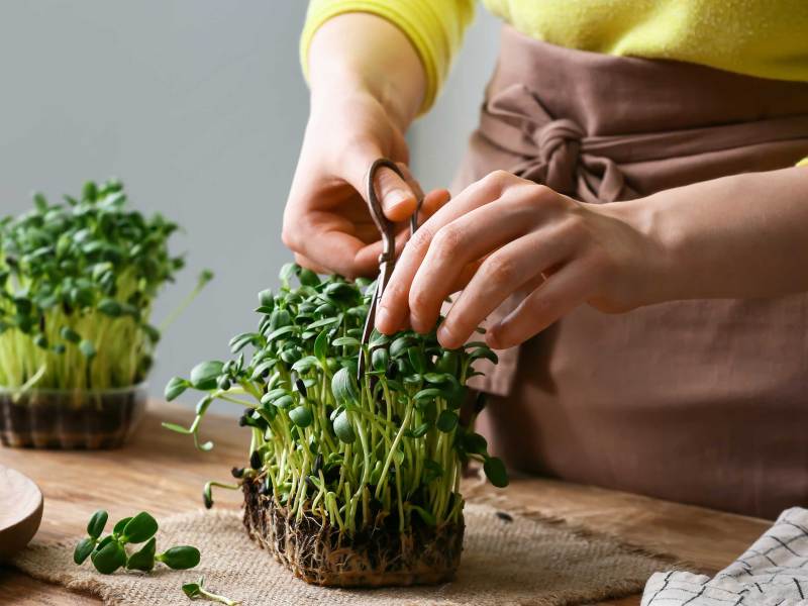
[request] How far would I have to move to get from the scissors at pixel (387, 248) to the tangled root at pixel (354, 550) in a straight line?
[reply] Roughly 155 mm.
